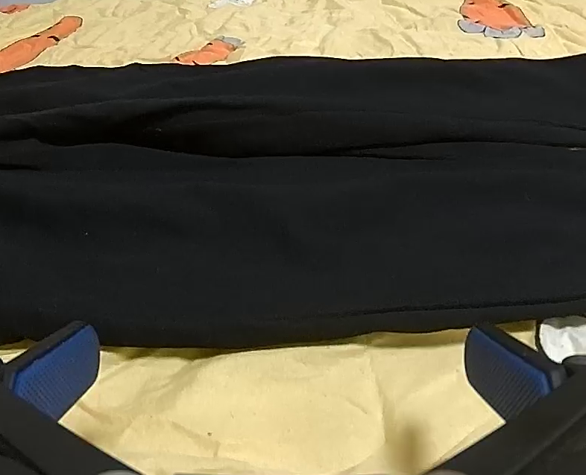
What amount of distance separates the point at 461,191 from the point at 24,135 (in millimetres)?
282

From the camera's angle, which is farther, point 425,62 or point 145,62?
point 145,62

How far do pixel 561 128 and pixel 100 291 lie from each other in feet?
0.97

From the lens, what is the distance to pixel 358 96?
365 millimetres

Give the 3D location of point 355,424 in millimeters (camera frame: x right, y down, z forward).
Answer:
(19, 58, 165)

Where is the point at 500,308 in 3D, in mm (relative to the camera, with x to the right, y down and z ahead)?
(81, 29, 206)

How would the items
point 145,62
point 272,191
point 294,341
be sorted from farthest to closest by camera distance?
point 145,62 → point 272,191 → point 294,341

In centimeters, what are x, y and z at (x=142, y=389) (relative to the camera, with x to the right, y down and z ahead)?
(-5.0, 5.1, 17.6)

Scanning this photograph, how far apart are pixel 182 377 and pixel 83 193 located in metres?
0.14

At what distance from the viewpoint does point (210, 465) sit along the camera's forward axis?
0.15 meters

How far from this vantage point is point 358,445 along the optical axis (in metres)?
0.16

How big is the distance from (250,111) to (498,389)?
265 millimetres

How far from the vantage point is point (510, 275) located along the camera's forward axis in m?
0.22

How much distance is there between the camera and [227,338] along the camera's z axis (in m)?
0.19

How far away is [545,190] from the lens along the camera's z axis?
0.27 meters

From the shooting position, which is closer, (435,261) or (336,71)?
(435,261)

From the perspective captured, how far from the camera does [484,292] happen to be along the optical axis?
0.21m

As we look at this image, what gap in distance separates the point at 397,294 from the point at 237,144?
15.6 cm

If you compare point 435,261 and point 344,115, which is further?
point 344,115

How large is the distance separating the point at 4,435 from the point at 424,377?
0.14 meters

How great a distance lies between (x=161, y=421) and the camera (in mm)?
162

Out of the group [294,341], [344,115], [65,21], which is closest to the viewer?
[294,341]

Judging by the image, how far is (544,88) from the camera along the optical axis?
388 mm
